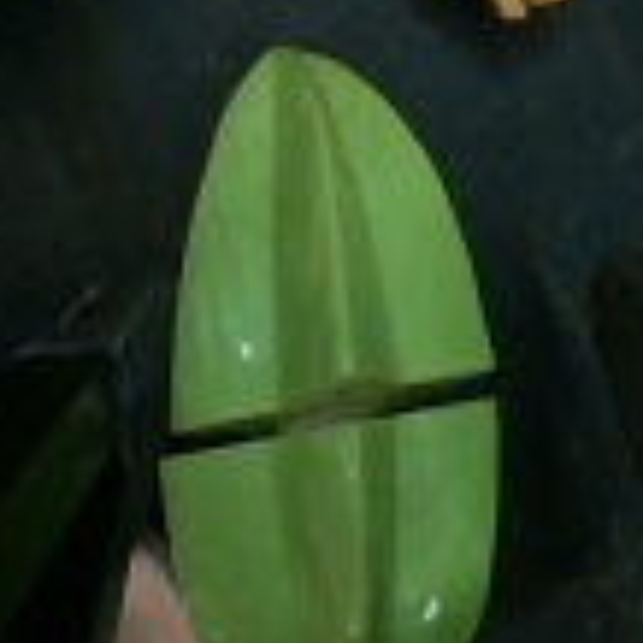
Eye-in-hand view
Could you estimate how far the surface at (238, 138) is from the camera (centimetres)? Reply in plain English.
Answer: Roughly 14.6 cm from the viewpoint.
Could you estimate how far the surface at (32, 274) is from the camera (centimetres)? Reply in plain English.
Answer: Roughly 17.4 cm from the viewpoint.
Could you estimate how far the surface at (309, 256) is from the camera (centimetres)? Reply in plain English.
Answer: Roughly 13.7 cm from the viewpoint.
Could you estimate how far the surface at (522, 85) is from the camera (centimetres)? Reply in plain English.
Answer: Roughly 17.0 cm from the viewpoint.
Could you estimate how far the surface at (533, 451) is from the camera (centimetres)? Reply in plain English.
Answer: Roughly 17.2 cm from the viewpoint.
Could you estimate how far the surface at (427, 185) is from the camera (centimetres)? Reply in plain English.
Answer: Roughly 14.6 cm from the viewpoint.
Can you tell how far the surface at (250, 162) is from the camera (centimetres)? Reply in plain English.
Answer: Close to 14.4 cm.
